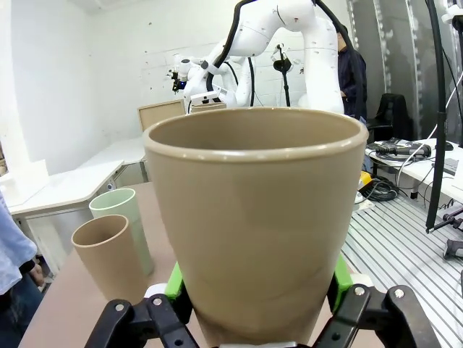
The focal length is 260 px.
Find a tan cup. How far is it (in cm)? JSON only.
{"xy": [256, 184], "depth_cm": 5.8}
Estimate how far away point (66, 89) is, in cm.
214.6
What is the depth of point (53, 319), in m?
0.351
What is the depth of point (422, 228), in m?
0.661
